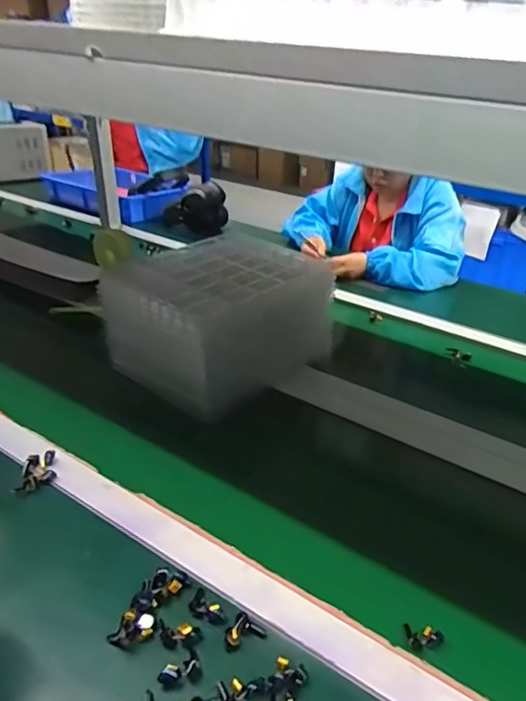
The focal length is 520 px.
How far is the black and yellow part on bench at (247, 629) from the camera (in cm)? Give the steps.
Edge pixels: (225, 648), (265, 630)
True size ≈ 4.0 cm
Apparent size = √((265 − 225)² + (648 − 630)²) = 44 px
Distance = focal length × true size / apparent size = 520 × 4.0 / 44 = 47.3 cm
